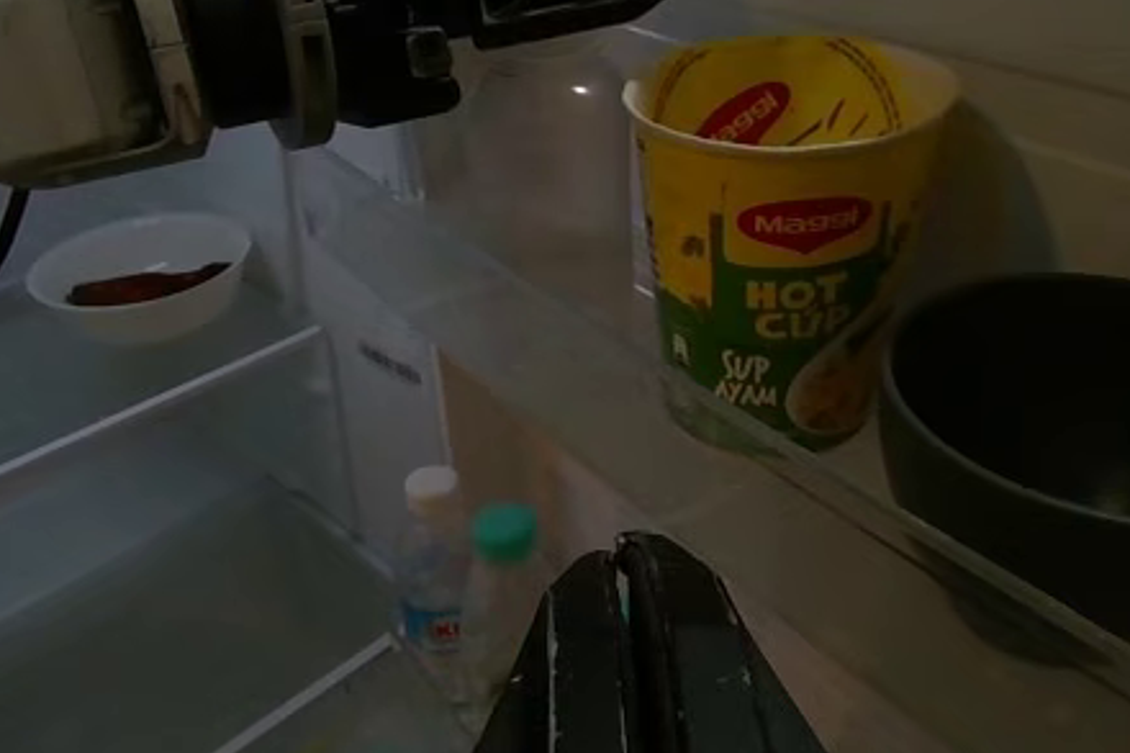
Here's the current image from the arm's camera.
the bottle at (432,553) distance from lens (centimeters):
50.5
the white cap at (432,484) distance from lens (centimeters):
50.6
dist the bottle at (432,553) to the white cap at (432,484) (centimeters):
3.4
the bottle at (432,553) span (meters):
0.114
